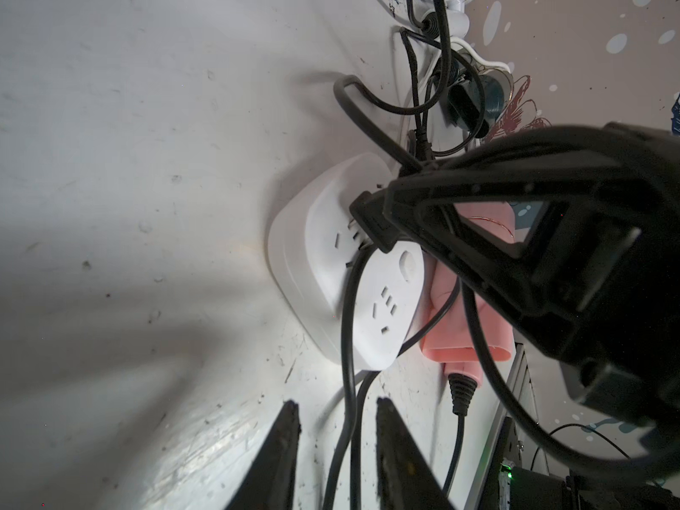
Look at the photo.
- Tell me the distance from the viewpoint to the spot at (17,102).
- Approximately 0.08 m
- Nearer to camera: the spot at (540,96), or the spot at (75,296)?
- The spot at (75,296)
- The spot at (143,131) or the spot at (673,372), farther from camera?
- The spot at (143,131)
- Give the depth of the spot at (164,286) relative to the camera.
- Approximately 0.10 m
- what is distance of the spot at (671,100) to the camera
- Approximately 0.40 m
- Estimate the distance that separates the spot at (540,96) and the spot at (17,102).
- Approximately 0.65 m
